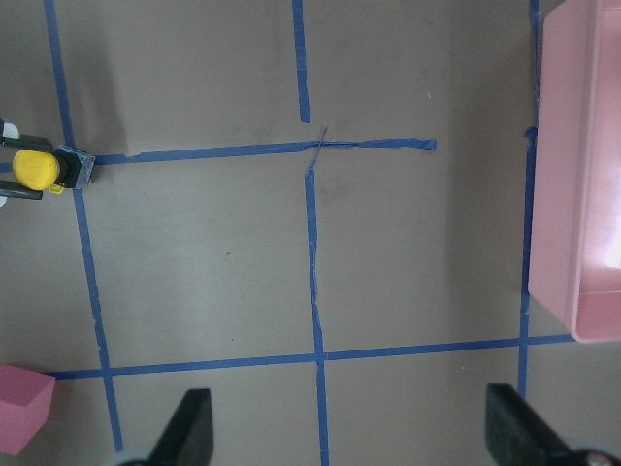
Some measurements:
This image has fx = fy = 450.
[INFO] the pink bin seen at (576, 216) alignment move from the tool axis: right by 0.22 metres / up by 0.05 metres
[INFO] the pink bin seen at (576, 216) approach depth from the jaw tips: 0.24 metres
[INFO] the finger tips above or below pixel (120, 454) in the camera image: above
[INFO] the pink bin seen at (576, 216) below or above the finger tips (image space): above
